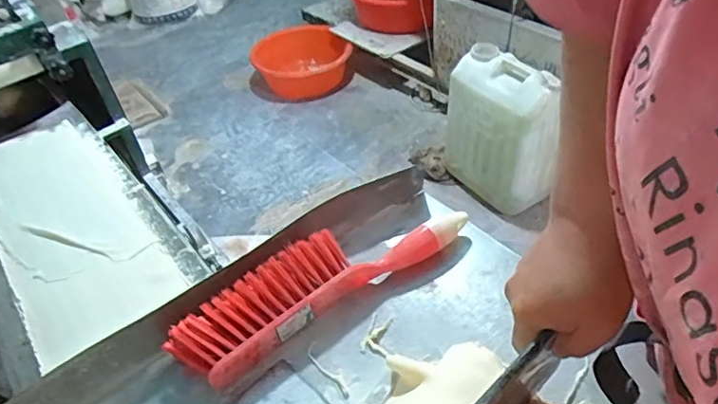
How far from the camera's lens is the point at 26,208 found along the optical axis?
1063 mm

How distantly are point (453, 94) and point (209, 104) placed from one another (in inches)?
41.32

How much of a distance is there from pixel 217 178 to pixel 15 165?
2.225 feet

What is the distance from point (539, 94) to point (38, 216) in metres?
1.143

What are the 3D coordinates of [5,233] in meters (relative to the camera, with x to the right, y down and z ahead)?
(-0.660, 0.059, 1.018)

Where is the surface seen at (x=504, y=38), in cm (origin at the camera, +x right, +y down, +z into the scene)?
(42.3, -47.5, 155.9)

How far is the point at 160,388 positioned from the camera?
0.481 meters

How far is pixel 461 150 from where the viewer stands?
1.568 m

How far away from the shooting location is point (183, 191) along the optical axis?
5.783ft

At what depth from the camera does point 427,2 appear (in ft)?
5.904

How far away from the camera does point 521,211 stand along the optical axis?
1.551 meters

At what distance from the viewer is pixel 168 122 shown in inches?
81.48

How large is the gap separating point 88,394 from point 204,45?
89.58 inches

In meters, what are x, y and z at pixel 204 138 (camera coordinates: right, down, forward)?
(-0.563, -0.231, 1.982)

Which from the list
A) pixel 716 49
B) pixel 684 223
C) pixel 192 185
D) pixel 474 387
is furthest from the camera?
pixel 192 185

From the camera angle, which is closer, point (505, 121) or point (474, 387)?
point (474, 387)

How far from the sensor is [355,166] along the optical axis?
171.4cm

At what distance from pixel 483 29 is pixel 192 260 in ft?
3.597

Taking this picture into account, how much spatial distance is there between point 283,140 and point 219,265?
0.692 m

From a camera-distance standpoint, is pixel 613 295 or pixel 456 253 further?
pixel 456 253

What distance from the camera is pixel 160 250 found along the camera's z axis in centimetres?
98.3

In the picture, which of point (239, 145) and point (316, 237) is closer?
point (316, 237)

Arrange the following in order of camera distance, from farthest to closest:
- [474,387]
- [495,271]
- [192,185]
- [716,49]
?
[192,185] → [495,271] → [474,387] → [716,49]
